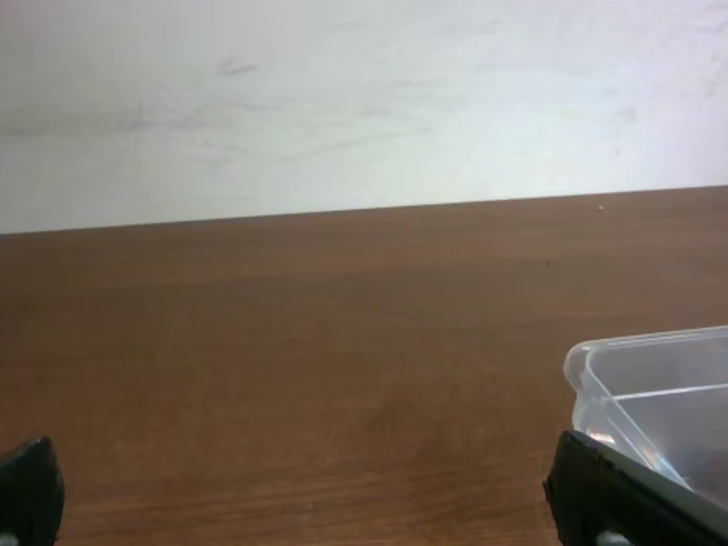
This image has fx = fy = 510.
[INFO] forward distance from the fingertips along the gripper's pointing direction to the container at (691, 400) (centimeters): 13.6
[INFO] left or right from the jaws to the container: right
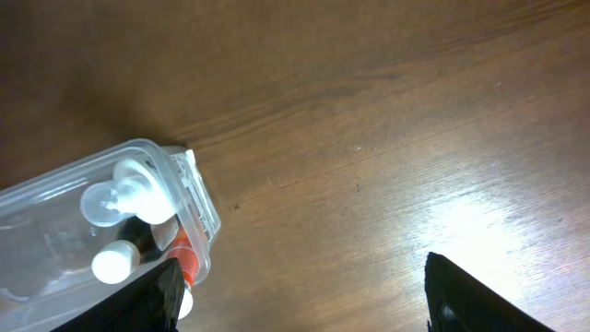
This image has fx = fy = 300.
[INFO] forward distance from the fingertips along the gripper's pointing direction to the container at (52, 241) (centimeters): 21.2
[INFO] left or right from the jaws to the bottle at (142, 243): left
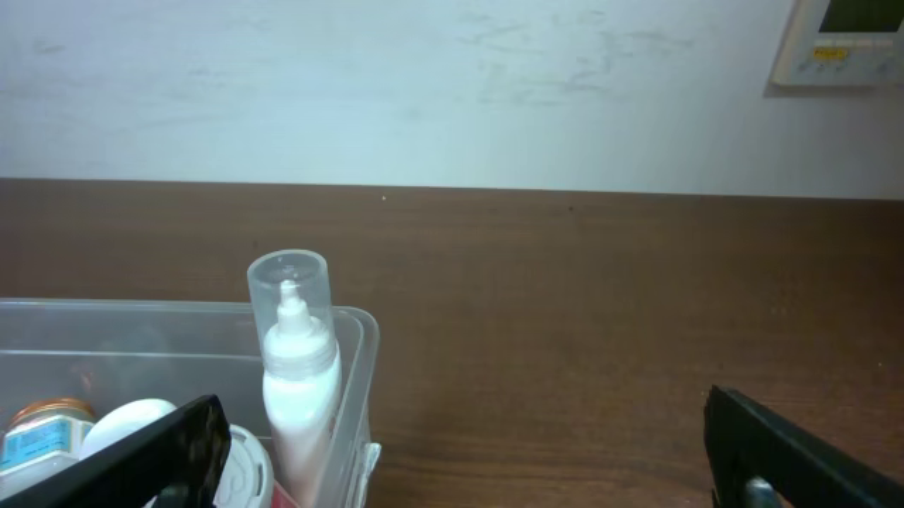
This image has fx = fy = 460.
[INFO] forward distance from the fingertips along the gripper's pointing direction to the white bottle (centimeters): 7.6
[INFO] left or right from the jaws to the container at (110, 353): left
